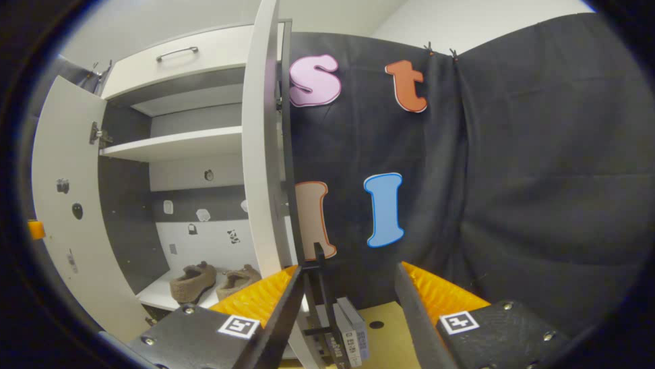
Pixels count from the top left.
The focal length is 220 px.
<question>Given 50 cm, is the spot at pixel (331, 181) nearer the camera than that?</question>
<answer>No</answer>
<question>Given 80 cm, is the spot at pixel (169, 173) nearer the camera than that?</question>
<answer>Yes</answer>
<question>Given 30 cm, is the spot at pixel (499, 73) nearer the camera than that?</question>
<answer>No</answer>
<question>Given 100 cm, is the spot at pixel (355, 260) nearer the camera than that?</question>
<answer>Yes</answer>
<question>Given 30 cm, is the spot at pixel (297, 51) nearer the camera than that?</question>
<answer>No</answer>
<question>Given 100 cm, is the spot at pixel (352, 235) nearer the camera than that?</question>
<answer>Yes</answer>
